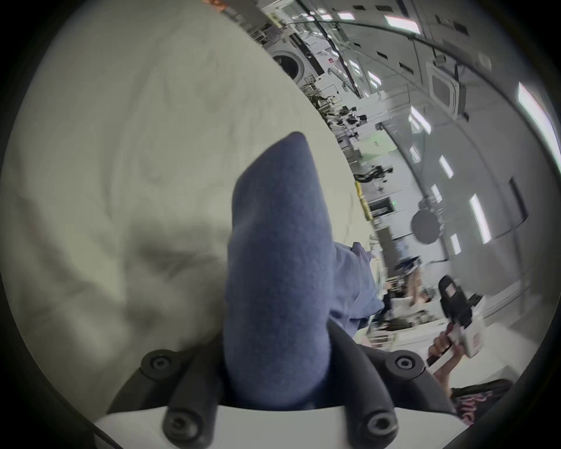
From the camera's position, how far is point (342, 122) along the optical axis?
421.6 cm

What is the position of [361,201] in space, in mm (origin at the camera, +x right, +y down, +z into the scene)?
(549, -157, 1034)

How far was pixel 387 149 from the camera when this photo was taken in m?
4.364

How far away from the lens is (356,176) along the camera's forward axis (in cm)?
425.6

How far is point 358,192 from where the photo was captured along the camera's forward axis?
1.020 m

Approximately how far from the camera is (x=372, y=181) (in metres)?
4.304

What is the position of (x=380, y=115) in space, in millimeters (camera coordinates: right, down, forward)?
(4307, -4744, 5281)

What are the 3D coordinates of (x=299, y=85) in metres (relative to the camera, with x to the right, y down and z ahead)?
(0.200, -1.539, 1.403)

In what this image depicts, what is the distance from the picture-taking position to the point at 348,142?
441.2 cm

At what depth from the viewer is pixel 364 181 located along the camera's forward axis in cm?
424.5

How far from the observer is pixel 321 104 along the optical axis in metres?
6.525

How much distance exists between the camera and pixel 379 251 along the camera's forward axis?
746 millimetres
